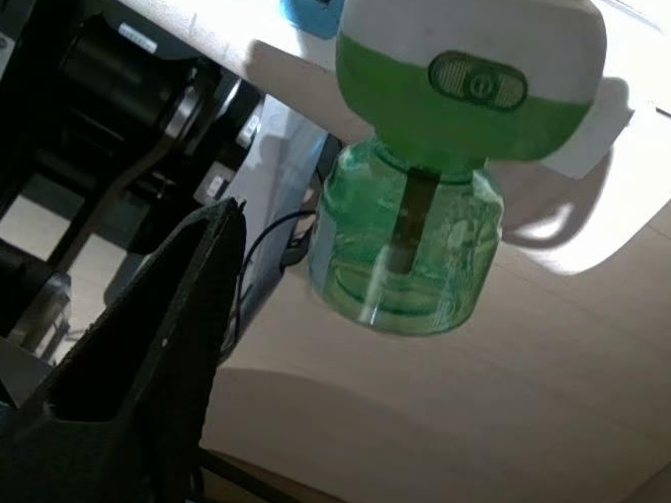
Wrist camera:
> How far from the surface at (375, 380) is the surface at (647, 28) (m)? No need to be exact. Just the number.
1.2
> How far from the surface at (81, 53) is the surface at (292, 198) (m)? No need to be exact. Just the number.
0.3
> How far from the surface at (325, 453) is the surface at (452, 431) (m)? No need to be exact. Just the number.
0.3
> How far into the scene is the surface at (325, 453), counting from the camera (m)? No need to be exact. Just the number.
1.5
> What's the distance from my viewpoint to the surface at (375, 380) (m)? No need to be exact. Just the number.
1.3
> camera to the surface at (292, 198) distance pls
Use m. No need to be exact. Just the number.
0.8
